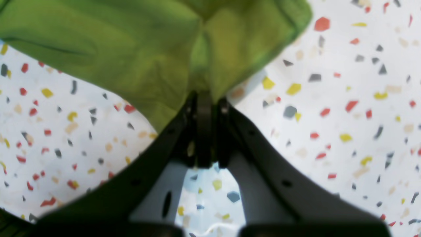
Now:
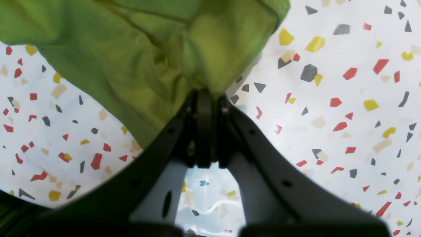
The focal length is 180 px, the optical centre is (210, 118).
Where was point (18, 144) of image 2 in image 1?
[30, 173]
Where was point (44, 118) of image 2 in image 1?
[55, 150]
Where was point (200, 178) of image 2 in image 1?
[196, 202]
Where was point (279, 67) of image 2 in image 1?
[263, 105]
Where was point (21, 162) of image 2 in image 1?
[31, 188]
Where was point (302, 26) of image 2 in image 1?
[282, 72]
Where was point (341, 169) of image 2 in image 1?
hidden
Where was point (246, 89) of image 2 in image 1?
hidden
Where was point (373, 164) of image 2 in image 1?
[354, 188]
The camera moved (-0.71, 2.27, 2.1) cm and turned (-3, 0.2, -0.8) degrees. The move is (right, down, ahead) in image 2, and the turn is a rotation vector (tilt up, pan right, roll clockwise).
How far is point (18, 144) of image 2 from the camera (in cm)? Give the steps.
In image 1: (30, 173)
Lens distortion: small
Corrected for the turn = (30, 173) rotated by (3, -0.2, 0.8) degrees = (31, 161)
Shift in y = 161 − 144 = 17 px
Pixels from centre = 161 − 118 = 43 px
Depth = (focal length × move down − pixels from centre × move ahead) / shift = (180 × 2.27 − 43 × 2.1) / 17 = (408.6 − 90.3) / 17 = 318.3 / 17 = 18.7 cm
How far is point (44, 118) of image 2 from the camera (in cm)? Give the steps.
In image 1: (55, 150)
Lens distortion: small
Corrected for the turn = (55, 150) rotated by (3, -0.2, 0.8) degrees = (55, 138)
Shift in y = 138 − 118 = 20 px
Pixels from centre = 138 − 118 = 20 px
Depth = (focal length × move down − pixels from centre × move ahead) / shift = (180 × 2.27 − 20 × 2.1) / 20 = (408.6 − 42) / 20 = 366.6 / 20 = 18.3 cm
